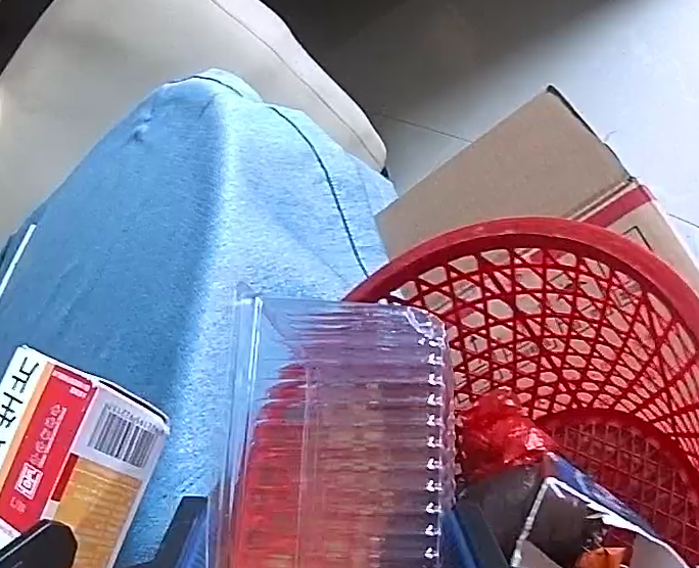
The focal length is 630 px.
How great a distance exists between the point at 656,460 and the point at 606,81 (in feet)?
3.23

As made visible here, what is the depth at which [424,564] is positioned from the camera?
0.12 metres

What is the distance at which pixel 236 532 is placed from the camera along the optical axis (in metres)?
0.12

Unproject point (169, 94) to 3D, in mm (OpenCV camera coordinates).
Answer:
(-187, -203, 624)

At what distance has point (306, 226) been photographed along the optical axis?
40.2 cm

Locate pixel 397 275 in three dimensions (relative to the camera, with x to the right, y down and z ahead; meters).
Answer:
(0.023, -0.004, 0.299)

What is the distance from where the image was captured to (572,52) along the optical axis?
1187 mm

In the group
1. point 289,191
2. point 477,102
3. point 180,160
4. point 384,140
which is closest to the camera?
point 289,191

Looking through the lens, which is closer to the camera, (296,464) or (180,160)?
(296,464)

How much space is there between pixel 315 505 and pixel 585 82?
3.897 ft

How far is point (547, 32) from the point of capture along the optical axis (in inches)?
50.29

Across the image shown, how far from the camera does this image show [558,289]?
0.27 m

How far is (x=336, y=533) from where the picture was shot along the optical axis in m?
0.12

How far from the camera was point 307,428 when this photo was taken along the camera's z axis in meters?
0.13

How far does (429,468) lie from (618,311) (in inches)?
6.01

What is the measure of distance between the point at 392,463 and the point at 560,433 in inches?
9.49

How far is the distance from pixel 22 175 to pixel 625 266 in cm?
94.0

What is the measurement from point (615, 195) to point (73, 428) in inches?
14.09

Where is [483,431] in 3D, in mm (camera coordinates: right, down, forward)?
(72, 77, 322)

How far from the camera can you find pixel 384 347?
139 millimetres

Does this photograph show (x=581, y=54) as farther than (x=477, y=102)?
No

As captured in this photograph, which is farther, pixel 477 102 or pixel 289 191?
pixel 477 102

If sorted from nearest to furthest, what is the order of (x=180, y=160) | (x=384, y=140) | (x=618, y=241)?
(x=618, y=241) → (x=180, y=160) → (x=384, y=140)
